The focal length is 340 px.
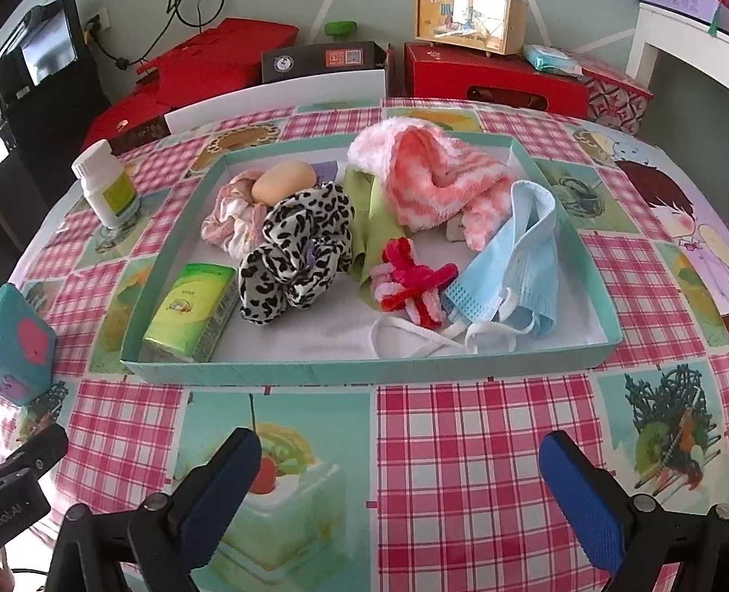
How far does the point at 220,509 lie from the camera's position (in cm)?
7.0

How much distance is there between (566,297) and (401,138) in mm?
143

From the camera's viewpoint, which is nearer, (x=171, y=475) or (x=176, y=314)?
(x=171, y=475)

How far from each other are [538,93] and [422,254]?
48.6cm

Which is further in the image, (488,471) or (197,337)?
(197,337)

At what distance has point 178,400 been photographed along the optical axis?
0.179 meters

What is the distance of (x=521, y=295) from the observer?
15.3 cm

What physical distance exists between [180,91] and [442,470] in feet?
2.221

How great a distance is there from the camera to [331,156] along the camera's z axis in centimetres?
30.5

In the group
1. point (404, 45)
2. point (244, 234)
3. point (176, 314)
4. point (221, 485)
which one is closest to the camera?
point (221, 485)

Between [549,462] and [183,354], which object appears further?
[183,354]

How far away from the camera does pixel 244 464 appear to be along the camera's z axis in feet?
0.290

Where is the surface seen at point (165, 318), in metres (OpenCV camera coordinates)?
(-0.125, 0.011, 0.183)

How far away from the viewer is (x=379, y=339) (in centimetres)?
18.5

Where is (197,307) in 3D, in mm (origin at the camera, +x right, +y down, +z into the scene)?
(-101, 4, 185)

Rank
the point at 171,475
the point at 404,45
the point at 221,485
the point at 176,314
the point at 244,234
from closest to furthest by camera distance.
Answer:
the point at 221,485 < the point at 171,475 < the point at 176,314 < the point at 244,234 < the point at 404,45

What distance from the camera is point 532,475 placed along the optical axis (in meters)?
0.130

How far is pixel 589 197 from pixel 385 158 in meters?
0.219

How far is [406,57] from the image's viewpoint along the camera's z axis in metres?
0.546

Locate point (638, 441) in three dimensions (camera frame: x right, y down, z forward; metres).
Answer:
(0.154, 0.078, 0.128)

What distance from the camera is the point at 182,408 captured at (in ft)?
0.574

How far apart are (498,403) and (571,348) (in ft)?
0.155

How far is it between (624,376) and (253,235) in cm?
25.5
